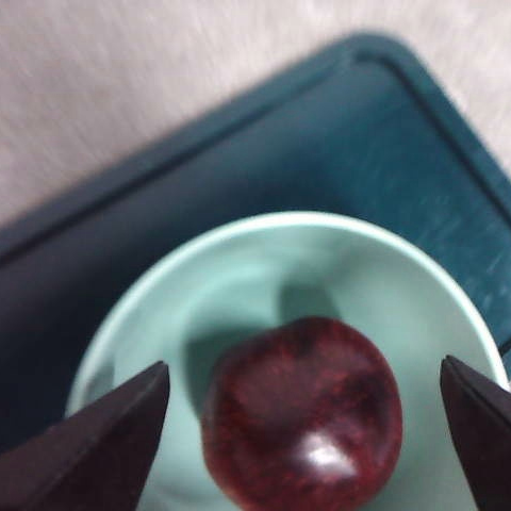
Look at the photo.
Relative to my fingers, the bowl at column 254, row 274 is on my left.
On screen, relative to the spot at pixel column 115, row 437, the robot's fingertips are higher.
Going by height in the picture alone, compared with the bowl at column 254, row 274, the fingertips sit lower.
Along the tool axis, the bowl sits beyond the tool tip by 2.7 inches.
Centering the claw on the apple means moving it 0.1 inches to the left and 0.7 inches down.
